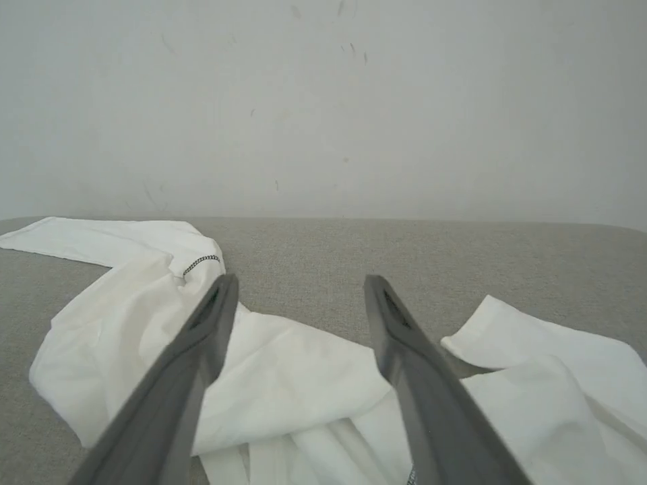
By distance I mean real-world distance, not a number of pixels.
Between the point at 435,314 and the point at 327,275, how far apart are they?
4.40 inches

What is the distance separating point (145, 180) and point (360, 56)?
1.463 ft

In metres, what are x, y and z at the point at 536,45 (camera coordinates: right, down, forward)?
(0.283, -0.262, 0.464)

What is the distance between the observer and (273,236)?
16.72 inches

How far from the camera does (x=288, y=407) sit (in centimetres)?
19.9

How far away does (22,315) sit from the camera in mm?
299

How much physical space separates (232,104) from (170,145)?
0.479ft

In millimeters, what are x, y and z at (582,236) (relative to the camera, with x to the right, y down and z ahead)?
(321, -7, 421)

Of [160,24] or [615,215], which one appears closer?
[160,24]

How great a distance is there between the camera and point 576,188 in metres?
0.553

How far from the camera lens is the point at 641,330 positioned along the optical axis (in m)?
0.282

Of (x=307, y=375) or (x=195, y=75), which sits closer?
(x=307, y=375)

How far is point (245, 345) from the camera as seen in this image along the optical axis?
0.220m

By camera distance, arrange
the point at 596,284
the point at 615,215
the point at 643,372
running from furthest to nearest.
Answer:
the point at 615,215
the point at 596,284
the point at 643,372

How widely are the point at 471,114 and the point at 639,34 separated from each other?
21.8 cm

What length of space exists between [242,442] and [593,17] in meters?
0.621

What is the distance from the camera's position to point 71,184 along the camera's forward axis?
2.168ft

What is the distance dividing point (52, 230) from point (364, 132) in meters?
0.500

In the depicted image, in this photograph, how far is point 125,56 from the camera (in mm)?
524

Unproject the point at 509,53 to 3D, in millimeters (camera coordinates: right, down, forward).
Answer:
(251, -256, 473)

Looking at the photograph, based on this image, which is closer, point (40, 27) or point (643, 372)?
point (643, 372)

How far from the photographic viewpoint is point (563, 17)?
1.461 feet

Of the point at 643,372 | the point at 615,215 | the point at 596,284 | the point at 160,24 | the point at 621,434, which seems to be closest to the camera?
the point at 621,434
